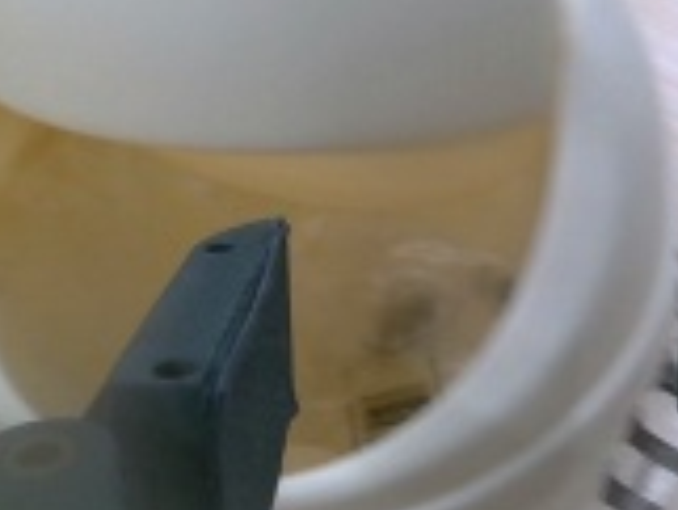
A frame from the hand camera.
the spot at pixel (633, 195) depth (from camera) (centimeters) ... 13.2
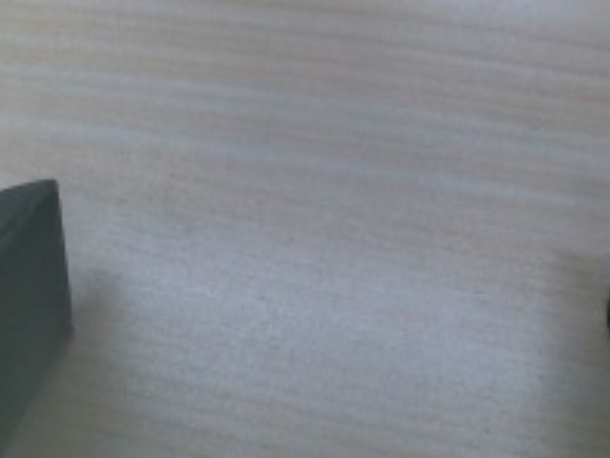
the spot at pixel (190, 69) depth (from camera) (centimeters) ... 12.4
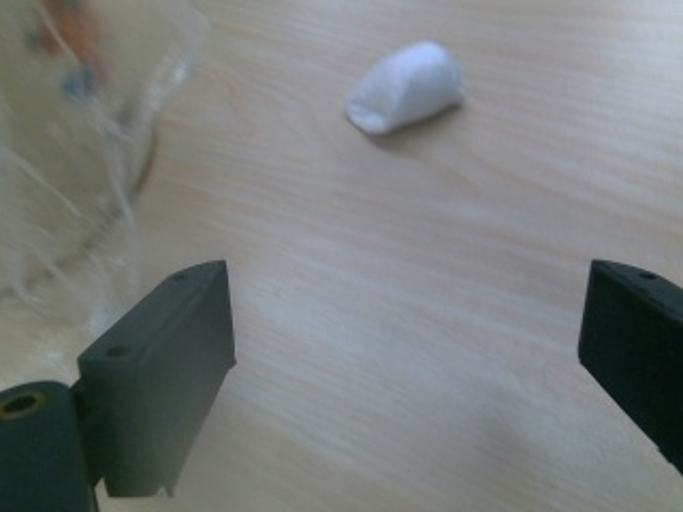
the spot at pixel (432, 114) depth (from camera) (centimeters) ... 18.6
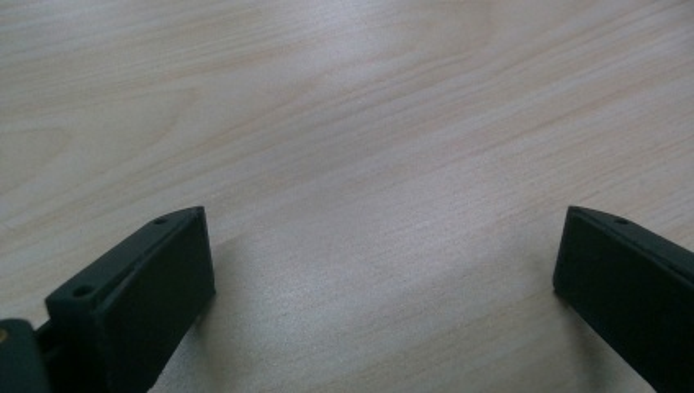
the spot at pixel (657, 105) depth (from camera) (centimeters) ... 14.8
